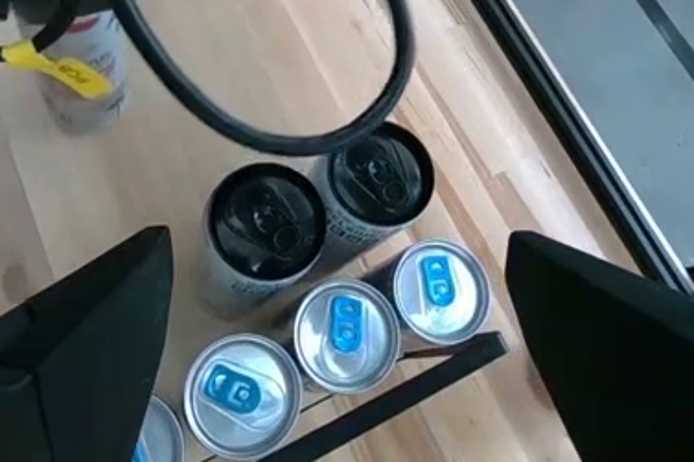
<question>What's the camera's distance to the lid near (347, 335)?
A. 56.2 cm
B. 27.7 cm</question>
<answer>B</answer>
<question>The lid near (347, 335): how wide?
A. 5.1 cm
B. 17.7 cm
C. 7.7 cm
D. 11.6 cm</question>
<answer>A</answer>
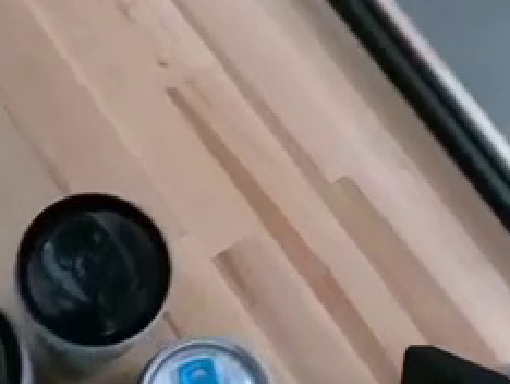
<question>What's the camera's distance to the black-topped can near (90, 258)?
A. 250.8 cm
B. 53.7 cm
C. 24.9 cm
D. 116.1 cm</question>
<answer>C</answer>
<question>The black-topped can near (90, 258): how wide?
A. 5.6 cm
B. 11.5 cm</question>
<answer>A</answer>
